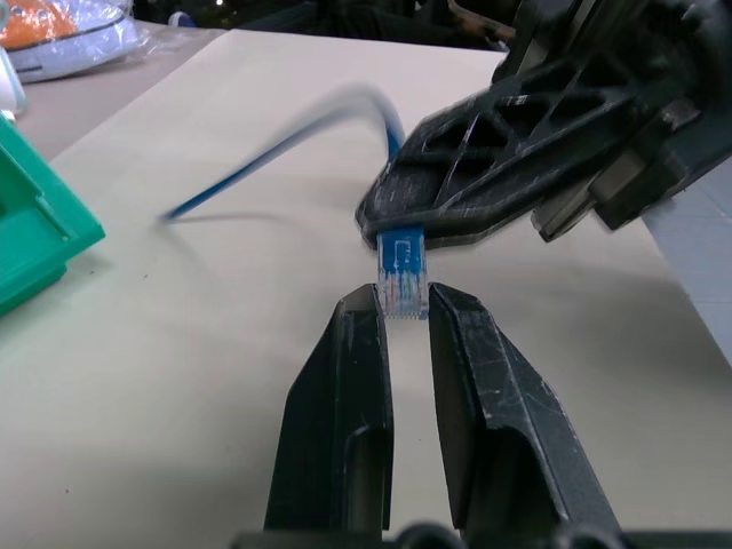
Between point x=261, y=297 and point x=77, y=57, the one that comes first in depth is point x=261, y=297.
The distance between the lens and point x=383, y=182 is 103 millimeters.
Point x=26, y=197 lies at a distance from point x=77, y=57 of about 298 millimeters.
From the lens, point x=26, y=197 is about 190 millimeters away.
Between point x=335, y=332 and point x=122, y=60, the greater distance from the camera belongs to point x=122, y=60.
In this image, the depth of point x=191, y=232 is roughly 242 millimeters.
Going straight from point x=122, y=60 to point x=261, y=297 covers 385 millimeters.
